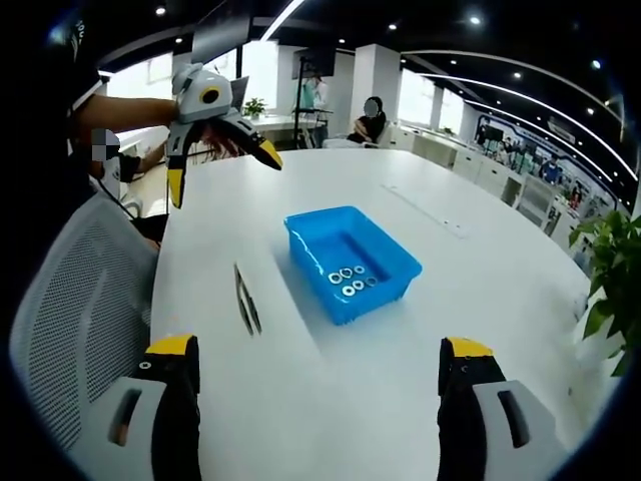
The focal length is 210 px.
(1) distance from camera to the blue container at pixel (350,260)? (Unit: cm) A rough figure will do.
Solution: 32cm.
(2) distance from camera to the point at (235,390)? (Unit: cm) A rough figure will do.
Solution: 16cm.
(3) distance from camera to the point at (159,254)? (Unit: cm) A rough figure will do.
Solution: 29cm.
(4) distance from camera to the point at (206,368)? (Unit: cm) A rough figure will do.
Solution: 17cm.
(5) distance from camera to the point at (194,308)? (Unit: cm) A rough figure will do.
Solution: 22cm.
(6) distance from camera to the point at (330,371)? (Unit: cm) A rough figure will do.
Solution: 18cm.
